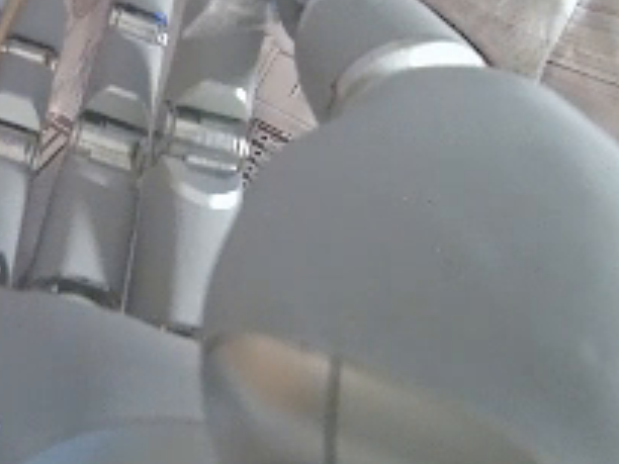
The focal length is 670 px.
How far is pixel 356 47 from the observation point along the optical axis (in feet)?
0.330

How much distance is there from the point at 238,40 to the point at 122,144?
0.029 meters

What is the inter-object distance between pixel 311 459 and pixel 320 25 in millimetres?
69

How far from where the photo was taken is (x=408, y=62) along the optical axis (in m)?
0.096

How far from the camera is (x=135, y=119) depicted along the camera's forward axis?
128 mm

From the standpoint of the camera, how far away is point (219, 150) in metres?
0.124

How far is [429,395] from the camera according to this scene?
0.180ft

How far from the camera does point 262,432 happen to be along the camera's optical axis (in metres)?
0.058

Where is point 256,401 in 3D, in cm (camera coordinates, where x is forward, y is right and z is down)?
(5.8, -0.5, 1.3)

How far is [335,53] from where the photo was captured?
0.103 meters

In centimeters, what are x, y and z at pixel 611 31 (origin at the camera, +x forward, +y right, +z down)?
(59.6, 23.5, -15.4)

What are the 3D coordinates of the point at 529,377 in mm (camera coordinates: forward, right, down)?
(56, 15, 9)

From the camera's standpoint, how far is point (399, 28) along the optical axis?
101 millimetres

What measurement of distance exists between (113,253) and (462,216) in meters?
0.069

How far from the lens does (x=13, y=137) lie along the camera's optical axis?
0.115 m
